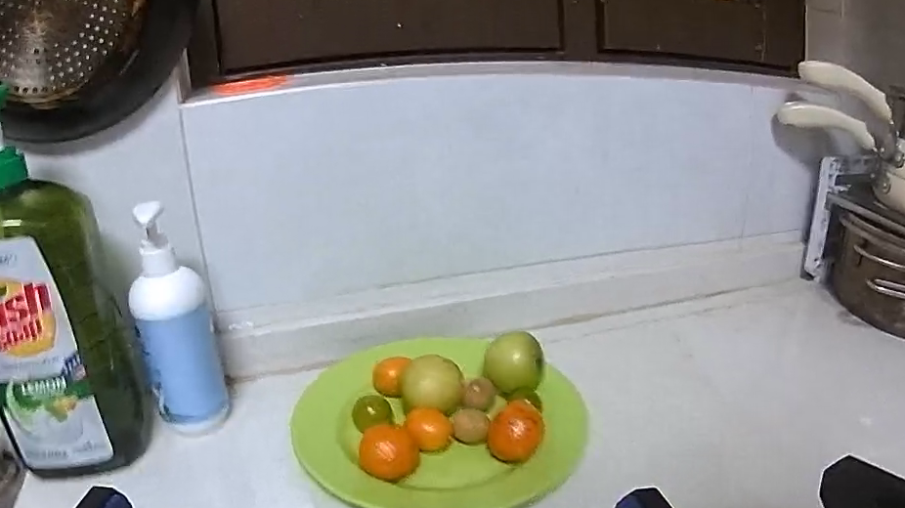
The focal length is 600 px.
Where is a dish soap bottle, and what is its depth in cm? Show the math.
Pixel: (171, 311)
Edge pixels: (137, 326), (209, 310)
Apparent size = sqrt((209 - 137)^2 + (326 - 310)^2) = 74 px
Real size ≈ 5.5 cm
Distance = focal length * real size / apparent size = 600 * 5.5 / 74 = 44.6 cm
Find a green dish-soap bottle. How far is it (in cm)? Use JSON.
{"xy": [46, 328], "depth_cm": 35.9}
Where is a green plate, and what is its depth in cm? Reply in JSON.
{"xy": [458, 483], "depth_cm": 39.4}
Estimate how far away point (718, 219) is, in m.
0.59
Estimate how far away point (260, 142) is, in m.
0.46
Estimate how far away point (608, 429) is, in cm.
43.6
